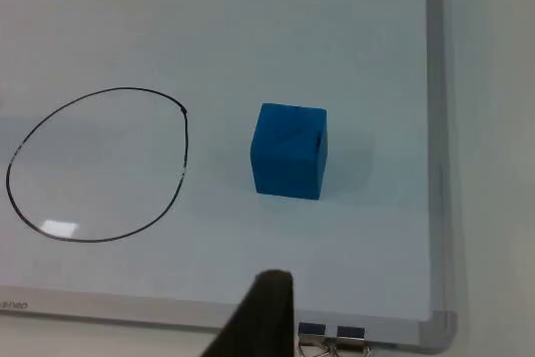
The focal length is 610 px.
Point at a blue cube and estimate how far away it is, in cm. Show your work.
Pixel: (289, 148)
Edge pixels: (283, 195), (294, 106)
Size in the image = √((294 − 283)² + (195 − 106)²) = 90 px
Actual size ≈ 6.9 cm
Depth = focal length × actual size ÷ size in the image = 610 × 6.9 ÷ 90 = 46.8 cm
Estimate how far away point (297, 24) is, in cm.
60.0
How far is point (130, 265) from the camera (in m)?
0.436
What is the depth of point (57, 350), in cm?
40.2
